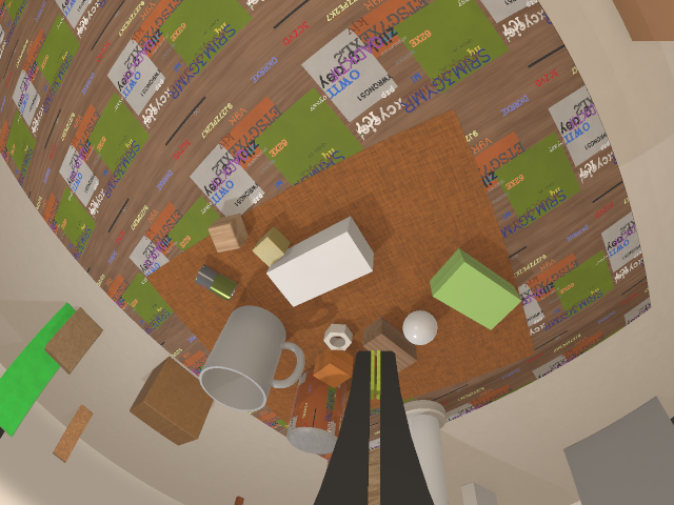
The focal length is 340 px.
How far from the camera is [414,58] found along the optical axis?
0.894ft

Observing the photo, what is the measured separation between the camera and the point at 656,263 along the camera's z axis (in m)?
1.002

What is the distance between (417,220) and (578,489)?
2.498 m

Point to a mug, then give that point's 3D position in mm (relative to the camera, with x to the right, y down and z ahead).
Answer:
(250, 357), at (-102, 119, 366)

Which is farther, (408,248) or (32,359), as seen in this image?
(32,359)

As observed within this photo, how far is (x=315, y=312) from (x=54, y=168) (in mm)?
455

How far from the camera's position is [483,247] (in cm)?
35.7

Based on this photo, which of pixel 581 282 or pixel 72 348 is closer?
pixel 581 282

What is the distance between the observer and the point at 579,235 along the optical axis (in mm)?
332

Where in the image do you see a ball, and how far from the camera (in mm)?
(419, 327), 376 mm

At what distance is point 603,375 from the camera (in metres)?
1.356

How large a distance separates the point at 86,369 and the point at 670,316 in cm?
369.9

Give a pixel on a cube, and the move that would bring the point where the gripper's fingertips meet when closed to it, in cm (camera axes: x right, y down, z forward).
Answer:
(229,233), offset (-12.9, -5.3, 25.2)

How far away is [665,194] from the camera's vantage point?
0.856 m

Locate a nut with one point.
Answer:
(335, 341)

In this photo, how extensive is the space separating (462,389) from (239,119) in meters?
0.494

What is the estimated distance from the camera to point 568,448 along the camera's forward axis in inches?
68.59

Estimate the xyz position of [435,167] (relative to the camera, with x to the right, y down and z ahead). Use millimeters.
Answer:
(98, -86, 321)

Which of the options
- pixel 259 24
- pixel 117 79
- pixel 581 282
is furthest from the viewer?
pixel 581 282

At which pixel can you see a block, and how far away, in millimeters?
(272, 246), 359 millimeters

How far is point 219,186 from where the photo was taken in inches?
14.23

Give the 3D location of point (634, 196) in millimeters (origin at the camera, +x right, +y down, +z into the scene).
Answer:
(1102, -217, 893)
